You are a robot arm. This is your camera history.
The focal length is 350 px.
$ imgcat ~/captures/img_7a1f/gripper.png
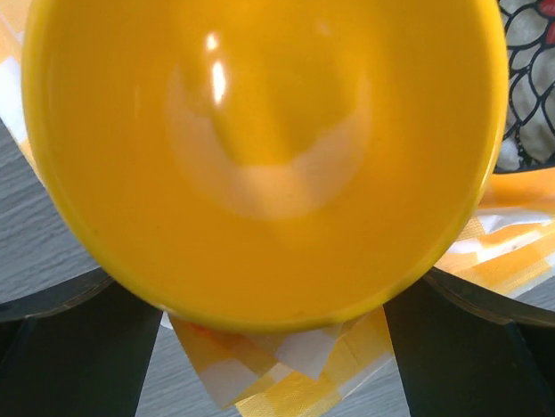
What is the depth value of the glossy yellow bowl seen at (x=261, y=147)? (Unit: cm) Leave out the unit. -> 12.2
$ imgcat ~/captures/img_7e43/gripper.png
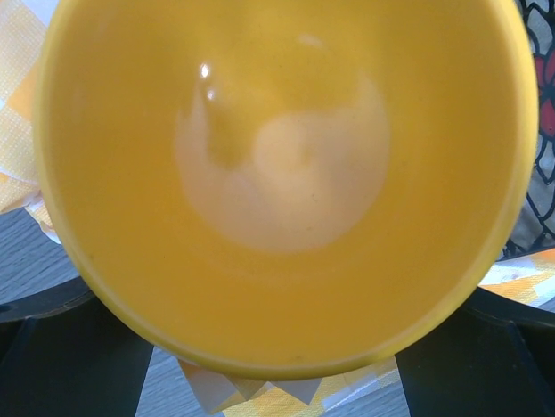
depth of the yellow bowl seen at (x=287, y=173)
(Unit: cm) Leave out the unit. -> 11.8
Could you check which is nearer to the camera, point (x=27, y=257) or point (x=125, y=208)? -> point (x=125, y=208)
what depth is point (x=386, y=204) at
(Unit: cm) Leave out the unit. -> 10.0
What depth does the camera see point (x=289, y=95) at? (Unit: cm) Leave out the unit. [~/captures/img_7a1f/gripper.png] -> 12.0
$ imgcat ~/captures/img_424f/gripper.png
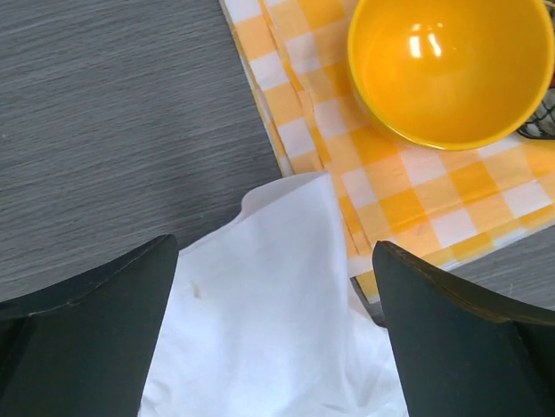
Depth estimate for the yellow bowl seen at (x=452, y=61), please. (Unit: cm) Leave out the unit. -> 22.3
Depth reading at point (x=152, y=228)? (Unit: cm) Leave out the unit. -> 24.0
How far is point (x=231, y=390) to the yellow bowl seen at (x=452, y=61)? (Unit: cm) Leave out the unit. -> 26.0
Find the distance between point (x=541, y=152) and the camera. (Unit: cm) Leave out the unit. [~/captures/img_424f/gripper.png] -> 23.1
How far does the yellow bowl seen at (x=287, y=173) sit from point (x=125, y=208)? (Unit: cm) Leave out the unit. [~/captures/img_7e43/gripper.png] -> 5.3
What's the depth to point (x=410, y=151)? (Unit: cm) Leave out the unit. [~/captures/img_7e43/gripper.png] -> 9.7
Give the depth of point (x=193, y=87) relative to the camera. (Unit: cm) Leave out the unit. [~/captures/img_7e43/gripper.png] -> 11.1
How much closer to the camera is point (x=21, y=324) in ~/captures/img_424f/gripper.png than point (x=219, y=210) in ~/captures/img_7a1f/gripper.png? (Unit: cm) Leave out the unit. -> 5.0
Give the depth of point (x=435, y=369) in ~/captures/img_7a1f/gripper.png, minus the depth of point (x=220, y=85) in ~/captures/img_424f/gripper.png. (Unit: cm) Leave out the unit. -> -15.2
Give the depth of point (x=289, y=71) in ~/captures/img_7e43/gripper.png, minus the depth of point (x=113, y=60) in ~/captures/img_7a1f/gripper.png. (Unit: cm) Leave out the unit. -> 2.2
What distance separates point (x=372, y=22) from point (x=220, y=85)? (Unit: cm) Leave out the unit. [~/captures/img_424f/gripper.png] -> 10.8
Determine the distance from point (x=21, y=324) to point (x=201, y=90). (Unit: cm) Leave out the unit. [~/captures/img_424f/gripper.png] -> 21.1
